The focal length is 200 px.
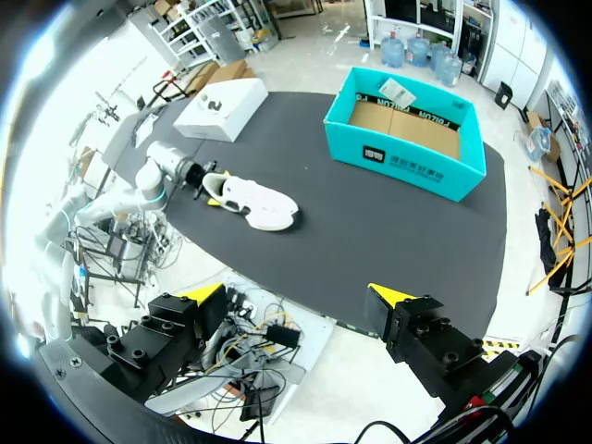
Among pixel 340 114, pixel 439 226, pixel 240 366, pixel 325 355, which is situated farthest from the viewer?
pixel 325 355

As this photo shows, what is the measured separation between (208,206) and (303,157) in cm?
35.7

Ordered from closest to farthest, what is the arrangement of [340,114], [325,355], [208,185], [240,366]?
[340,114]
[208,185]
[240,366]
[325,355]

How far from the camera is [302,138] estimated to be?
60.7 centimetres

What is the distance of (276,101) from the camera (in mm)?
710

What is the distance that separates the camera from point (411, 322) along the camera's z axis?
67 millimetres

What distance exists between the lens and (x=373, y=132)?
37.0 centimetres

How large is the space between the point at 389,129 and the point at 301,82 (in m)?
1.90

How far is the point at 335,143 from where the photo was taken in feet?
1.55

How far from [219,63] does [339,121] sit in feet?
12.91

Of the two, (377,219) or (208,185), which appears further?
(208,185)

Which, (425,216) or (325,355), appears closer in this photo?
(425,216)

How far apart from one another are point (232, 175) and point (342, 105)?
1.375ft

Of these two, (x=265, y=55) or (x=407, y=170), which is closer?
(x=407, y=170)

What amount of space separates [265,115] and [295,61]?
229.5 centimetres

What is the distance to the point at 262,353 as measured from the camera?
0.98 m

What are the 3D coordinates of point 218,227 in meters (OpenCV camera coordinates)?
(-0.249, 0.028, 0.587)

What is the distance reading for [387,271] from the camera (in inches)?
16.74

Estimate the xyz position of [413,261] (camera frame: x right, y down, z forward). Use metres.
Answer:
(0.283, 0.106, 0.413)

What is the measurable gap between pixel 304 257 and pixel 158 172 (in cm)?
56.5

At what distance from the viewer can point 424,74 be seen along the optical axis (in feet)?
5.00

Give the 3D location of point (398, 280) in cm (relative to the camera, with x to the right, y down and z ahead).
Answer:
(24.3, 15.0, 41.1)

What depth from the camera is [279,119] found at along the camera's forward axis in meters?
0.66
